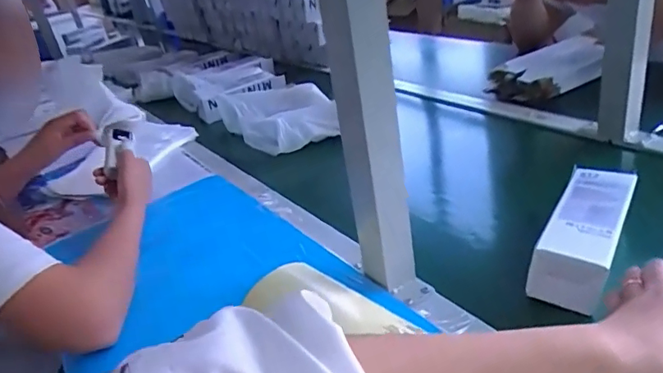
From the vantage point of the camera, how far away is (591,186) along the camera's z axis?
570 millimetres

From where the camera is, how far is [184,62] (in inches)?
56.36

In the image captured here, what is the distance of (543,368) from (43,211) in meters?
0.822

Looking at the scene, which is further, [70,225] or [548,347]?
[70,225]

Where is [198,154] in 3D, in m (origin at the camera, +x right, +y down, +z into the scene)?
(-0.251, -0.061, 0.980)

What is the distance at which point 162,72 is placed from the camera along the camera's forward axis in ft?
4.535

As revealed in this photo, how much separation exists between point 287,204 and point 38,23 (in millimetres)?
2335

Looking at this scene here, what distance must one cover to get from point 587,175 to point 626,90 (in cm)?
22.8

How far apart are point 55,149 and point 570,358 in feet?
2.711

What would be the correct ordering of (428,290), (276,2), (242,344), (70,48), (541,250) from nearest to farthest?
1. (242,344)
2. (541,250)
3. (428,290)
4. (276,2)
5. (70,48)

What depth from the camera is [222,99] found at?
1089 millimetres

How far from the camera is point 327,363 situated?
0.916 feet

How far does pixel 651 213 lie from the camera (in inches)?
33.73

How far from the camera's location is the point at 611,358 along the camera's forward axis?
31.3 centimetres

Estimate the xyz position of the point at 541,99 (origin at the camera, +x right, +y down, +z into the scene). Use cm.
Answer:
(38.0, -15.7, 93.5)

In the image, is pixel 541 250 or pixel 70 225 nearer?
pixel 541 250

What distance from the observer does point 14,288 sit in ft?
1.600

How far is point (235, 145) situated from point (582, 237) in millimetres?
680

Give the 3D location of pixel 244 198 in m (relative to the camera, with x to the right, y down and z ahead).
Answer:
(-0.128, 0.018, 0.767)

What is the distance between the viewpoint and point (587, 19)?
3.835ft

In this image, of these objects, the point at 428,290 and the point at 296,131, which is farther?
the point at 296,131

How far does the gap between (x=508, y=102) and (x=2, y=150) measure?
38.32 inches

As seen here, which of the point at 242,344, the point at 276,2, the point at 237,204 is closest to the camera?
the point at 242,344
